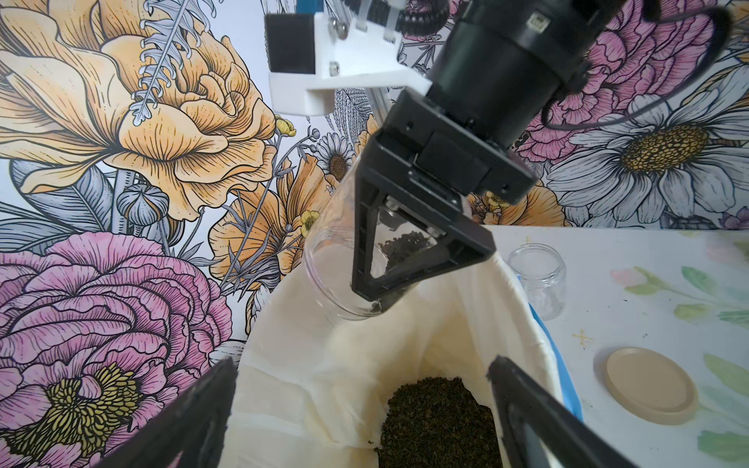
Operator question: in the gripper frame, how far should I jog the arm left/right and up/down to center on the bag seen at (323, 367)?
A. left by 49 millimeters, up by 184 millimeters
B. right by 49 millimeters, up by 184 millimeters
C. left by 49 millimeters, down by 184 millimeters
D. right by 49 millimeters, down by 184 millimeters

C. left by 49 millimeters, down by 184 millimeters

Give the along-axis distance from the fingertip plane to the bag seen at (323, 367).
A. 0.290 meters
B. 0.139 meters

B. 0.139 meters

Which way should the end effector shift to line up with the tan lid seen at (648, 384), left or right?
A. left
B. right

B. right

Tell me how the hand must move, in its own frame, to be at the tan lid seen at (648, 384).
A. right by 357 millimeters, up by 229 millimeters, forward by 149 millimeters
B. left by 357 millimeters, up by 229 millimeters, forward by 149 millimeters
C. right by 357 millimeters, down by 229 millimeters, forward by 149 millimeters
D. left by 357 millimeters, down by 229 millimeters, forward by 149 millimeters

C. right by 357 millimeters, down by 229 millimeters, forward by 149 millimeters

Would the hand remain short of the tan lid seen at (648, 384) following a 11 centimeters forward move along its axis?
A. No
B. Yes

B. Yes

